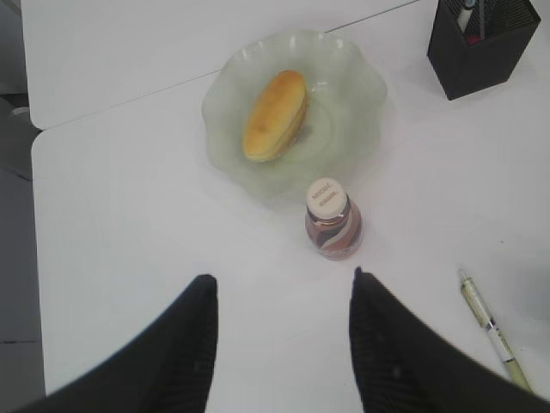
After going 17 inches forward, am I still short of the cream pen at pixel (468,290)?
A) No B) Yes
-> A
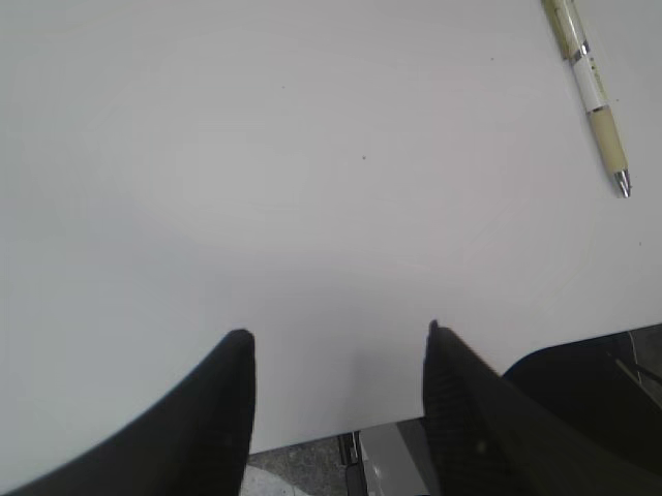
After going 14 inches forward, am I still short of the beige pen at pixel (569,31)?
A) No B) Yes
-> A
